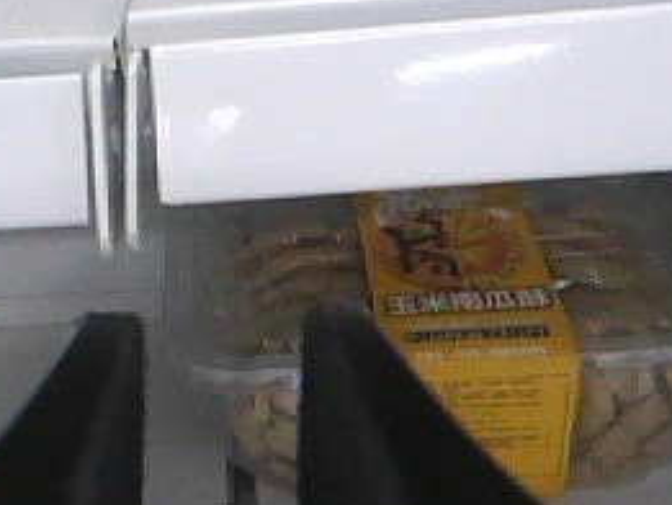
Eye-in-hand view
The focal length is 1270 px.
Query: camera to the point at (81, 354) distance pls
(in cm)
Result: That's 11 cm.
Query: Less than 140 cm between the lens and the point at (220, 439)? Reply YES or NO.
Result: YES.
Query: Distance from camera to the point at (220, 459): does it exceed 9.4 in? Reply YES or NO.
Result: YES.
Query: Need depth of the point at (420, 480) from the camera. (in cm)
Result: It's roughly 10 cm from the lens.
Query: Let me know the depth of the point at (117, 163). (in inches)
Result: Maybe 10 in.
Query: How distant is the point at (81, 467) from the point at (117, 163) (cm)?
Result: Approximately 15 cm.
